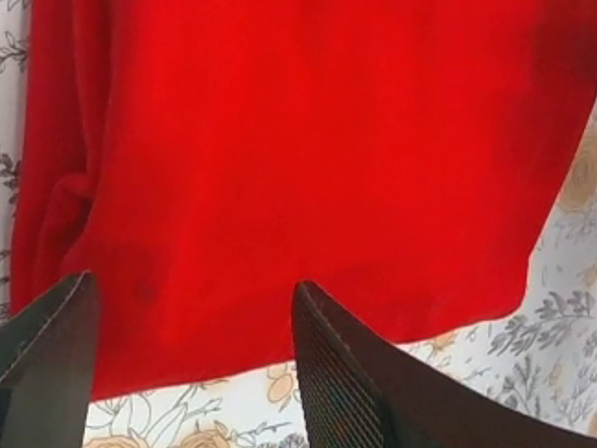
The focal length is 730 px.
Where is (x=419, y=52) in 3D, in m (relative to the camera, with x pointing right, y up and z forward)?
(0.038, 0.055, 0.239)

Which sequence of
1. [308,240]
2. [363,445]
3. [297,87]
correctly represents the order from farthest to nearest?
[308,240] > [297,87] > [363,445]

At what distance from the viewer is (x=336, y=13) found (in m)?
0.208

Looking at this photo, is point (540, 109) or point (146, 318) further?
point (540, 109)

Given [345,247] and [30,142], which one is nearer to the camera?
[30,142]

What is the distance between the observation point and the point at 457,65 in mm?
256

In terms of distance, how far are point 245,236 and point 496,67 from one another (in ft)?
0.410

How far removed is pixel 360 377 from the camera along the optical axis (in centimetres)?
9.5

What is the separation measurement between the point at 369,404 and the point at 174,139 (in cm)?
10.0

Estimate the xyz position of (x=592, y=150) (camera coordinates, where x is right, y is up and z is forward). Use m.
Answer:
(0.151, 0.039, 0.398)

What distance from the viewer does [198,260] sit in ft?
0.630

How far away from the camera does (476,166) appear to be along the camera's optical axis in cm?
28.1

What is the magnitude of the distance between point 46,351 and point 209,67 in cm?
9.4

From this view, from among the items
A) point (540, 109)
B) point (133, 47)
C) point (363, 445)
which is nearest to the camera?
point (363, 445)

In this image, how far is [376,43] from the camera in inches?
8.82

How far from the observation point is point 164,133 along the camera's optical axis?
0.167 m

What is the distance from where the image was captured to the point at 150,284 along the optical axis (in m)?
0.181

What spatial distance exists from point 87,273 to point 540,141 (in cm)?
21.7

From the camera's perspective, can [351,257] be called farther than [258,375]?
No

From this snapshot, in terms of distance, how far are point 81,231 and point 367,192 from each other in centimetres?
10.0

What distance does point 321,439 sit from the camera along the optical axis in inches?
4.58

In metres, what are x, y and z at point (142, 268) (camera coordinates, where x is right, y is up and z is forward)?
(-0.039, -0.011, 0.178)

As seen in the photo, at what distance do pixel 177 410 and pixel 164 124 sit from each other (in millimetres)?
121
